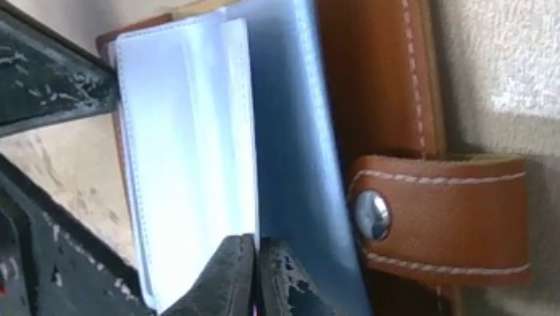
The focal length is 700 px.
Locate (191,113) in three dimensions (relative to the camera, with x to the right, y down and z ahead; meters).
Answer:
(-0.024, -0.012, 0.187)

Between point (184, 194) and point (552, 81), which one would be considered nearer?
point (552, 81)

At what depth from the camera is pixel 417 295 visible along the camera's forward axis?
0.140m

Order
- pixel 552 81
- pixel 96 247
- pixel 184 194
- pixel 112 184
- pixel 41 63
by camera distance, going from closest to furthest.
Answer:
pixel 552 81 < pixel 184 194 < pixel 41 63 < pixel 112 184 < pixel 96 247

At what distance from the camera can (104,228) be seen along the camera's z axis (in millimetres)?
313

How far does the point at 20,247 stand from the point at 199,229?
0.231m

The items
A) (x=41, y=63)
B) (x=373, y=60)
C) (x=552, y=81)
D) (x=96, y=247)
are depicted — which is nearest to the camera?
(x=552, y=81)

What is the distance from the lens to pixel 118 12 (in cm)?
24.2

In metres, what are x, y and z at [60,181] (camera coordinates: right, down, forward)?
(-0.108, 0.011, 0.344)

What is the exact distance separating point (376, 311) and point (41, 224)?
27.3 cm

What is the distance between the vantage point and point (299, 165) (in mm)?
147

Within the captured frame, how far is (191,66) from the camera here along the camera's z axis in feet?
0.596

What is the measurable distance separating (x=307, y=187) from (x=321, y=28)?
0.111ft

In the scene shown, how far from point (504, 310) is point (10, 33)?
0.166 meters

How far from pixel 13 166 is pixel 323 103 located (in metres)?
0.323

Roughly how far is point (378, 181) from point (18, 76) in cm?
14.2

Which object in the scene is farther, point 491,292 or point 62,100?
point 62,100

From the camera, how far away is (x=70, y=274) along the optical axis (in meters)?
0.357

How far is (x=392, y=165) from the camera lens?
0.128 metres

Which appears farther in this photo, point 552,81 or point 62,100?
point 62,100

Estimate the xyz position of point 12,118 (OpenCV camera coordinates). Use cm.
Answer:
(-8.8, -1.3, 22.9)

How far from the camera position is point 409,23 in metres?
0.132

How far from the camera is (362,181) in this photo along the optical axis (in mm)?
135
